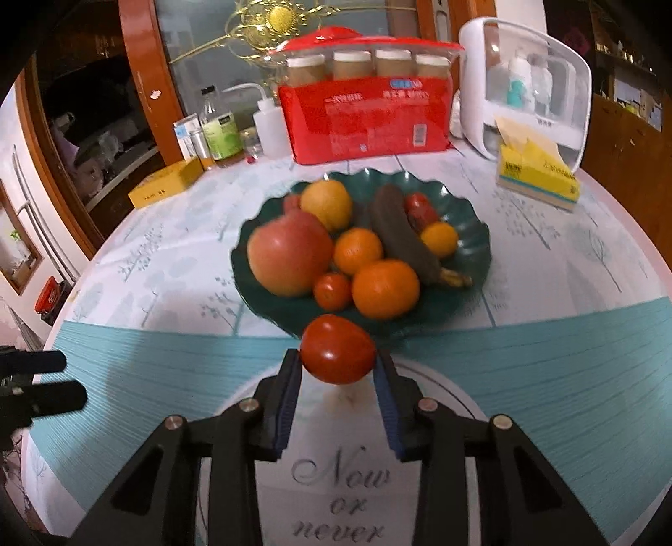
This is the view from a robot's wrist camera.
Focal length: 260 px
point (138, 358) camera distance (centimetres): 19.1
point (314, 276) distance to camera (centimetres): 18.8
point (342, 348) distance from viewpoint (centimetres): 10.8
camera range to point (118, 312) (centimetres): 23.8
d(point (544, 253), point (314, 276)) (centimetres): 24.4
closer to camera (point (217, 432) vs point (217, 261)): point (217, 432)
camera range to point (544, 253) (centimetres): 21.0
